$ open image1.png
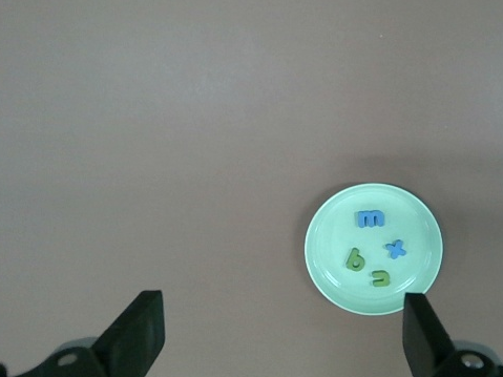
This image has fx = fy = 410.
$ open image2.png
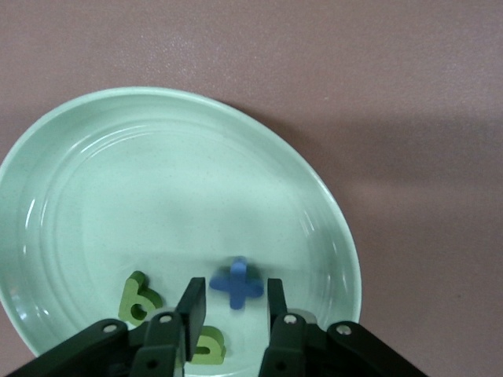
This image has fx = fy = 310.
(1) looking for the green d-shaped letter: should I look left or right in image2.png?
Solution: left
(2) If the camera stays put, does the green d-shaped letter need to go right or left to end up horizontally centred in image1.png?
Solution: left
